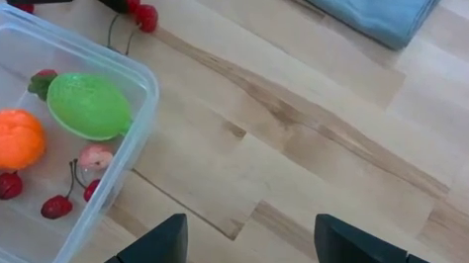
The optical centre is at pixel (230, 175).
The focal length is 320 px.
<question>Tell me the x, y, z offset in cm from the gripper's fingertips to the cherry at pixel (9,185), along camera axes x right, y up, z backward.</question>
<answer>[-19.3, 0.8, -15.7]</answer>
